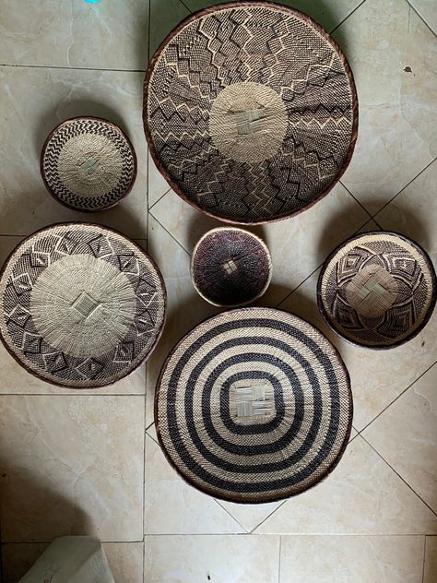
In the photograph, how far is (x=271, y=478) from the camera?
1602mm

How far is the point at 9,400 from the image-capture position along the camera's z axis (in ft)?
5.48

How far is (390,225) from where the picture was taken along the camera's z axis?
1.70 m

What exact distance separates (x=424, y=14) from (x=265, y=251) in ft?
3.05

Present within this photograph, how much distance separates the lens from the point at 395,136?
5.55 feet

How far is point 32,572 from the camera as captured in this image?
1548mm

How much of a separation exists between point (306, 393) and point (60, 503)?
87 centimetres

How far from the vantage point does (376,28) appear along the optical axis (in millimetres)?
1675

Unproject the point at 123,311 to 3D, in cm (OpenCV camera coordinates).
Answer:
(-29, 6, 159)

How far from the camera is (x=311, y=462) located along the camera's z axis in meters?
1.60

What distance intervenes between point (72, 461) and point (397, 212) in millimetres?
1332

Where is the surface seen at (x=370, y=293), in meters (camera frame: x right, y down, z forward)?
(0.47, 0.01, 1.63)

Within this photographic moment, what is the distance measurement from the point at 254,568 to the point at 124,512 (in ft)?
1.54

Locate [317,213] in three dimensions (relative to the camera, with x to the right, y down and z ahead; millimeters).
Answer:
(322, -253, 1693)

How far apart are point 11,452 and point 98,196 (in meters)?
0.87

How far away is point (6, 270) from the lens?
151 cm

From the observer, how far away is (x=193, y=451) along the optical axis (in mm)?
1601

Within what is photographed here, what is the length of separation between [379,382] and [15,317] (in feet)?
3.83
